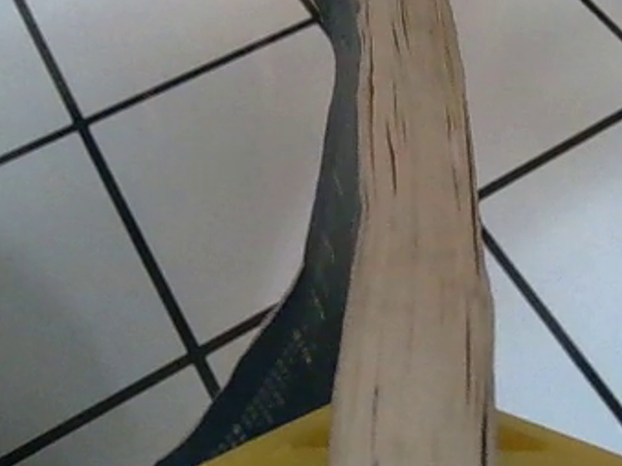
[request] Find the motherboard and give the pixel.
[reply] Not visible
[request] The point at x=123, y=318: less than 0.6m from camera?
[reply] Yes
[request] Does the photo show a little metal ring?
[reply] No
[request] Say the depth of the point at x=410, y=155. (Unit: meters)
[reply] 0.074
